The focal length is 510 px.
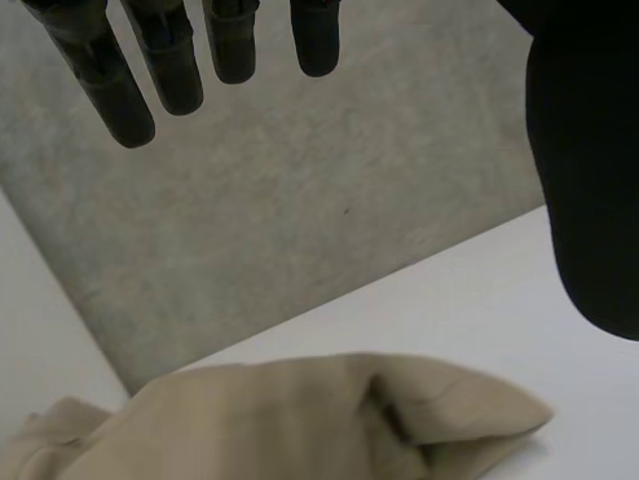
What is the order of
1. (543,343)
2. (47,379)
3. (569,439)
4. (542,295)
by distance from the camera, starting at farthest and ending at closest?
1. (47,379)
2. (542,295)
3. (543,343)
4. (569,439)

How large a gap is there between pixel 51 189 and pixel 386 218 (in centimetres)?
40.8

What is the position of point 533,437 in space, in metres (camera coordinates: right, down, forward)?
(0.128, 0.119, 0.297)

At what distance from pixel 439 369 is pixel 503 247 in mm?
368

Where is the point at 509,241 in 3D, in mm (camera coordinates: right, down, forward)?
(225, 2, 599)

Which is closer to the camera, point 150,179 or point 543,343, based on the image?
point 543,343

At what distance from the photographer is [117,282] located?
2.098 feet

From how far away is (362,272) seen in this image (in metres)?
0.666

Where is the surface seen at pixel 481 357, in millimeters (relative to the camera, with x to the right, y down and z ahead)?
(129, 94, 398)

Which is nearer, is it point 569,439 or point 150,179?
point 569,439

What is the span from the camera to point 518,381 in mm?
352

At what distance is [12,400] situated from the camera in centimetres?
45.2

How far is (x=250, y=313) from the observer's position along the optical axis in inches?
26.15

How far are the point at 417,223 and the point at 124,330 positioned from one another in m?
0.402

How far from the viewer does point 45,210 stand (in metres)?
0.612

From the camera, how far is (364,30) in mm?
601

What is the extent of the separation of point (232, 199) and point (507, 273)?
332 mm

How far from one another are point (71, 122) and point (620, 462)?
2.007 ft

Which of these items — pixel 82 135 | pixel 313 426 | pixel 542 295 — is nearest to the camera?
pixel 313 426

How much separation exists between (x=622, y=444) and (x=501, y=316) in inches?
7.10

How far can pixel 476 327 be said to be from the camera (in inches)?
17.45

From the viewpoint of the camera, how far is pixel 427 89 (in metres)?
0.623

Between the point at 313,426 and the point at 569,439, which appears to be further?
the point at 569,439
